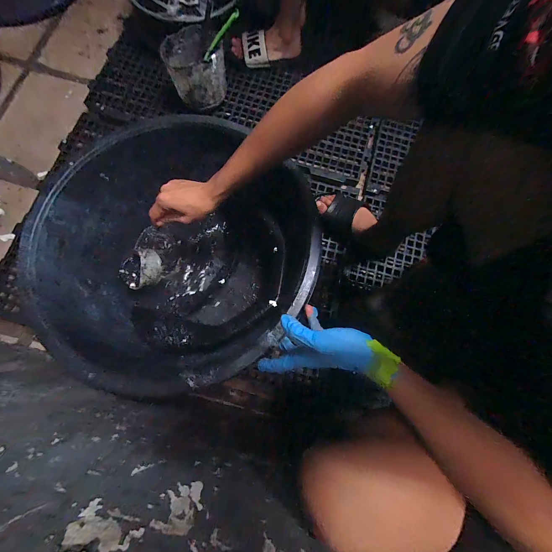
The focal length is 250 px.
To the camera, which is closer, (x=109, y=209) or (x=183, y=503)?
(x=183, y=503)

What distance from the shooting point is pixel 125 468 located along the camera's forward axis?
31.7 centimetres

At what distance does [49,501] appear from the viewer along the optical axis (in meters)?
0.24

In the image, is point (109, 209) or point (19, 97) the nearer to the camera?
point (109, 209)

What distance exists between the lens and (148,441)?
0.39m

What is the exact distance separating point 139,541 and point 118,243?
0.56 meters

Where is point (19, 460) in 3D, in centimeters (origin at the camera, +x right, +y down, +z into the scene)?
(-29.3, 21.1, 28.3)

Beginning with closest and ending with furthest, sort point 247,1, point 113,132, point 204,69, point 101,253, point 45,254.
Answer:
point 45,254
point 101,253
point 204,69
point 113,132
point 247,1

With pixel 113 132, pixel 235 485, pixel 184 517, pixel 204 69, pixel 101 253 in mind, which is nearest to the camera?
pixel 184 517

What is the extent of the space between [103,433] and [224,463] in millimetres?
190

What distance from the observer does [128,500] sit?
27.0 cm

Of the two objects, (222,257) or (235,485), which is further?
(222,257)

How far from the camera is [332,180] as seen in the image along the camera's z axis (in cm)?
76.7

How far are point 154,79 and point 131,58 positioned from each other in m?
0.10

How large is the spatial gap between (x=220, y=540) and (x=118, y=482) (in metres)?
0.14

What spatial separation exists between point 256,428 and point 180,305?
0.34m

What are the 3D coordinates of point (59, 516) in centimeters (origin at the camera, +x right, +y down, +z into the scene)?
(-20.2, 22.5, 23.1)

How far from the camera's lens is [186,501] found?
0.29 metres

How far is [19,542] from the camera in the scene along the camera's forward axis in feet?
0.66

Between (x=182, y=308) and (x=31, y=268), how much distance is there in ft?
0.95

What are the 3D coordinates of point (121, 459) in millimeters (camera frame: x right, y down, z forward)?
(-207, 245, 331)

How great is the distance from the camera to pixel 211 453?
398 millimetres

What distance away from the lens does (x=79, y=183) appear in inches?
20.12
